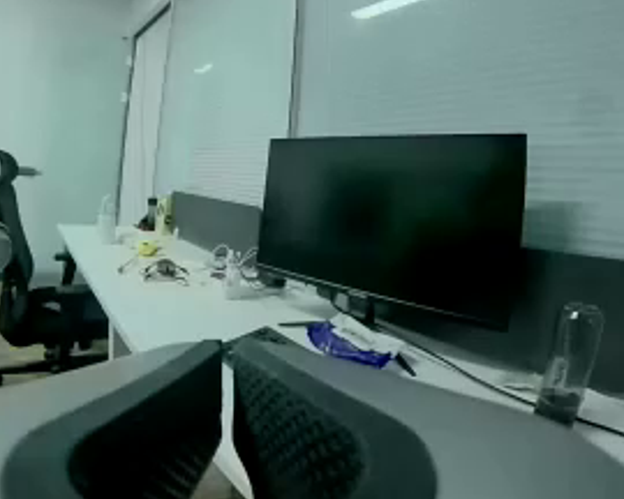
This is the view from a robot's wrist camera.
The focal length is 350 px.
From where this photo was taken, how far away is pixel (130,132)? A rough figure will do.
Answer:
105 inches
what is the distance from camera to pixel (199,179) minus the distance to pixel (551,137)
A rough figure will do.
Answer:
41 inches
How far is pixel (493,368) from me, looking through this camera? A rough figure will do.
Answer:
29 inches
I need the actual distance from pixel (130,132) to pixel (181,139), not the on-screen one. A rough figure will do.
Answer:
48 inches
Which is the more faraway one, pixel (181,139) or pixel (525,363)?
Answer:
pixel (181,139)
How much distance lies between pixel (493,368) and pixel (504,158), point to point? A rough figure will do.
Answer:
17 inches
